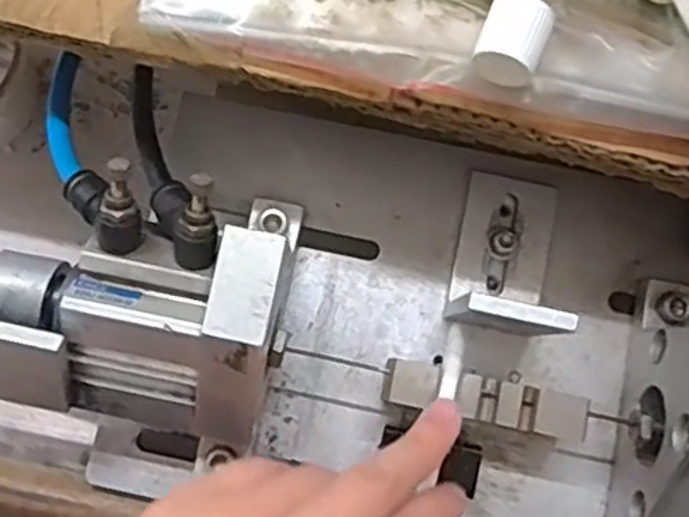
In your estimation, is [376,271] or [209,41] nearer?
[209,41]

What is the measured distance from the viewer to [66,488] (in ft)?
1.05

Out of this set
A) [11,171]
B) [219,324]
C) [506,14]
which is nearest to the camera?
[506,14]

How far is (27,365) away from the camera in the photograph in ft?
0.91

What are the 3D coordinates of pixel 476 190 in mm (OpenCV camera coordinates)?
(54, -28, 329)

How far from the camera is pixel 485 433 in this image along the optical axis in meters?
0.32

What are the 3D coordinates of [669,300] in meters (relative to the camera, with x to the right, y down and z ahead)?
(0.123, 0.016, 0.312)

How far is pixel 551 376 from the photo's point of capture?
325 mm

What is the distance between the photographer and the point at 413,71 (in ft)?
0.79

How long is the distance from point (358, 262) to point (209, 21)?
0.393 feet

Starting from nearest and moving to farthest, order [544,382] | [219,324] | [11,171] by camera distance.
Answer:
[219,324] → [544,382] → [11,171]

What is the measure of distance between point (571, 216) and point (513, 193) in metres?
0.03

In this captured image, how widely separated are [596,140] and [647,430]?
10.6 cm

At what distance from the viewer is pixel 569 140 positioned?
0.25m

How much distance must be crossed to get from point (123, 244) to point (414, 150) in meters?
0.13

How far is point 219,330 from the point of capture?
0.26 meters

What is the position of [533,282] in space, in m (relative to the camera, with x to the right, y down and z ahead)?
(0.074, 0.009, 0.323)

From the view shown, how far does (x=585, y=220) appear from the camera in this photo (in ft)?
1.10

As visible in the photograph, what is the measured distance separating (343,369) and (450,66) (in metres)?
0.14

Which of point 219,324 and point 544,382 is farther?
point 544,382

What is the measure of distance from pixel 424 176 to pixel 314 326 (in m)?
0.08

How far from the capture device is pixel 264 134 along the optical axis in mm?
335

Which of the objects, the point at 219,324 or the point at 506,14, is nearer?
the point at 506,14
